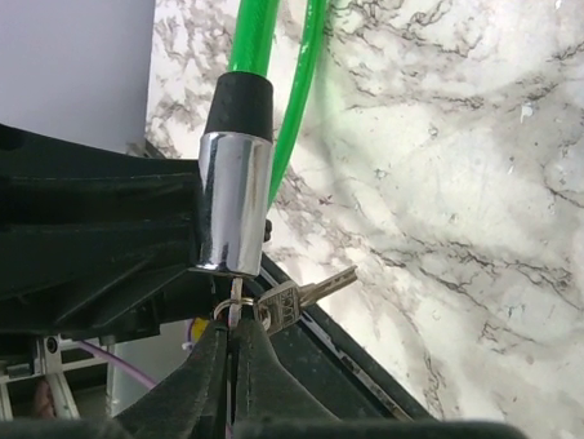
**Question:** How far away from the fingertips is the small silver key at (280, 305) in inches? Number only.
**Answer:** 0.6

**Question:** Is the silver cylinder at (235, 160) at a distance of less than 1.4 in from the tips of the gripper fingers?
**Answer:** nope

